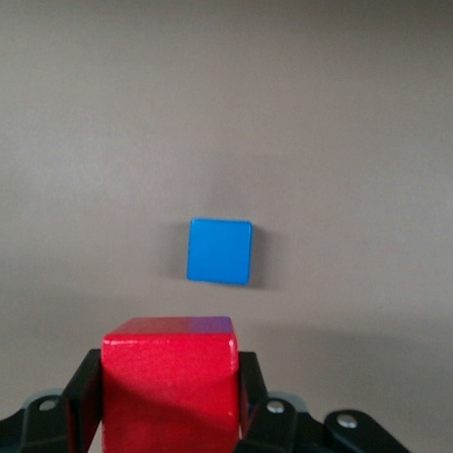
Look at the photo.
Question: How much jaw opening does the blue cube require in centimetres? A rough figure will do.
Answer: 5 centimeters

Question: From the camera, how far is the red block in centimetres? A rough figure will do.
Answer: 14 centimeters

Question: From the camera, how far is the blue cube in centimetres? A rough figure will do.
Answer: 30 centimeters

